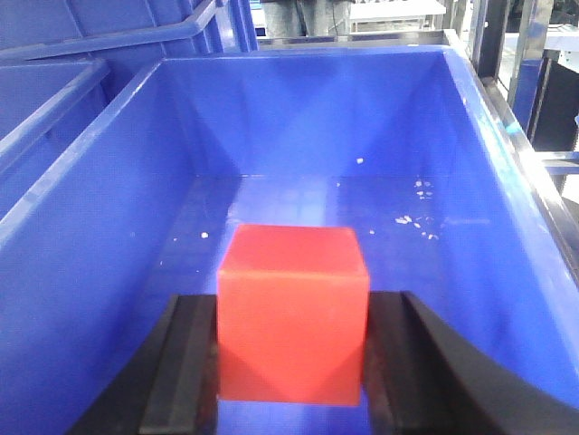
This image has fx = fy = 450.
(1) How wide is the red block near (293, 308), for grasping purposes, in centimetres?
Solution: I'd say 3.5 centimetres.
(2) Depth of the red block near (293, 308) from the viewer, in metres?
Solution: It's roughly 0.105 metres from the lens.
